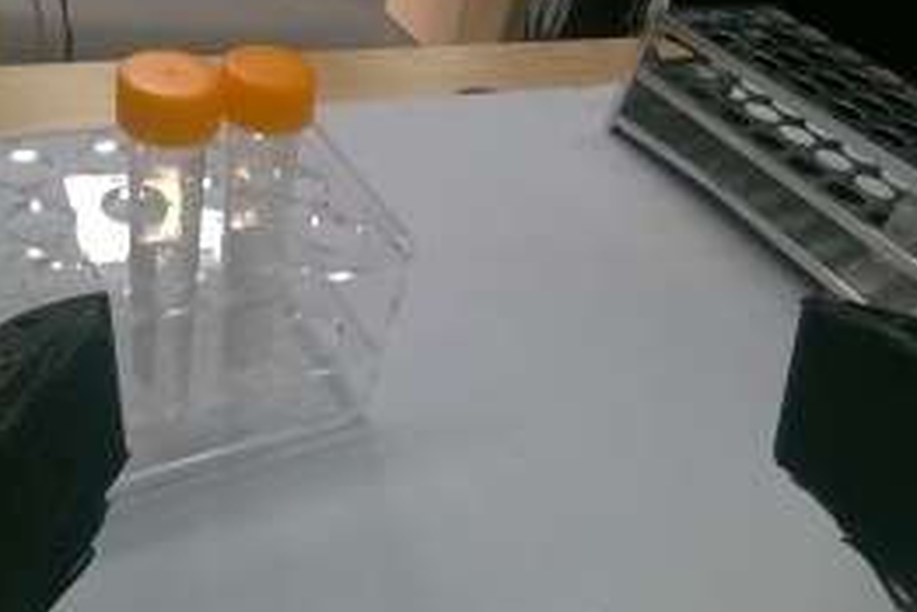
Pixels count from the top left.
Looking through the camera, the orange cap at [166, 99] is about 146 millimetres away.
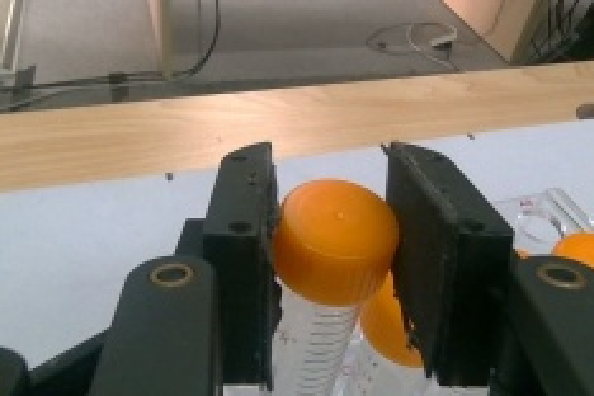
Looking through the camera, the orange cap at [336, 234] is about 97 millimetres away.
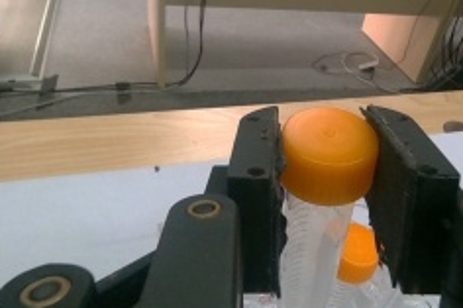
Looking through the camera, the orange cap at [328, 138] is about 100 millimetres away.
